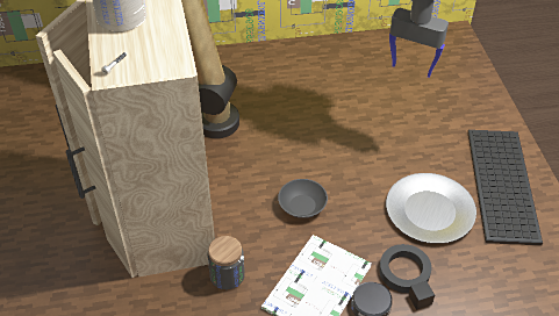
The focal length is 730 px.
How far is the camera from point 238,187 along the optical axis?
1777mm

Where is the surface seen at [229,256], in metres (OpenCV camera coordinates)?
(-0.103, 0.204, 1.516)

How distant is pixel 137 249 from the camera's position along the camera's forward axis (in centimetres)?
153.2

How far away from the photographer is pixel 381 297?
152.6 cm

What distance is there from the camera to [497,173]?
178.6 centimetres

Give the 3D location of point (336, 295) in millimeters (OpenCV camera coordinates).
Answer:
(122, 295, 1559)

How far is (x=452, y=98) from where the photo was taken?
1.996 metres

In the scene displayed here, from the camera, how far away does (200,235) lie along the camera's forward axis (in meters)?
1.543

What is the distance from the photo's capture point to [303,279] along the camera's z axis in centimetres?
158.7

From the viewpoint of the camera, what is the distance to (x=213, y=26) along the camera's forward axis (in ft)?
6.871

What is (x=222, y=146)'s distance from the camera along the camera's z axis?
6.132ft

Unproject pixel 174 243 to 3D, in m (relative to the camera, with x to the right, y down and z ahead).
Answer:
(-0.220, 0.180, 1.545)

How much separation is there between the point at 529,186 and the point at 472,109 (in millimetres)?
298

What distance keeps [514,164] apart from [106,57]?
1.057 m
